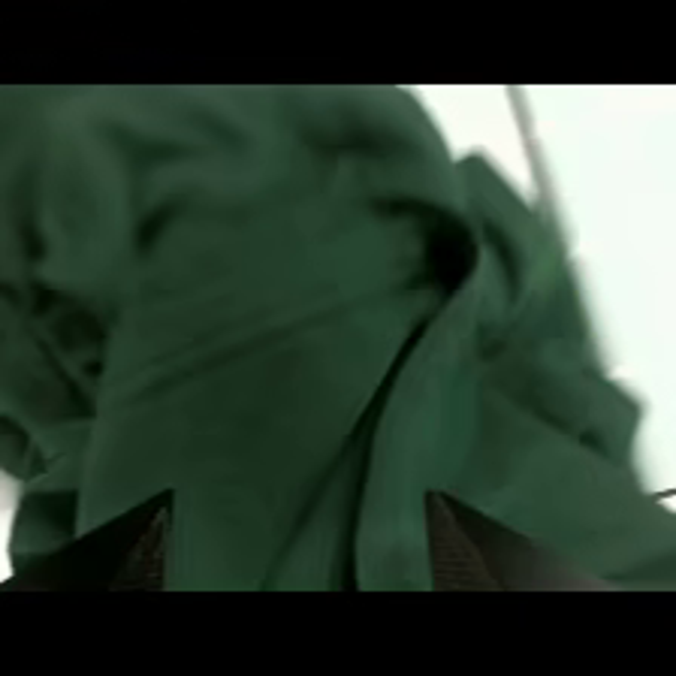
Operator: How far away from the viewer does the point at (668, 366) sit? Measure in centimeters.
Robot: 27.8 centimeters.
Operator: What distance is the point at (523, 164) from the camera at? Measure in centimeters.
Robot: 27.9 centimeters.
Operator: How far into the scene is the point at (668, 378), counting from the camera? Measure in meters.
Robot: 0.278 meters.
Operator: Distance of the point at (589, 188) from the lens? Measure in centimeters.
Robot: 28.0 centimeters.
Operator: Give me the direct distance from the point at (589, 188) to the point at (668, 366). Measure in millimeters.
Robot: 78 millimeters.
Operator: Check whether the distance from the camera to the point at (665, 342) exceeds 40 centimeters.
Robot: No.
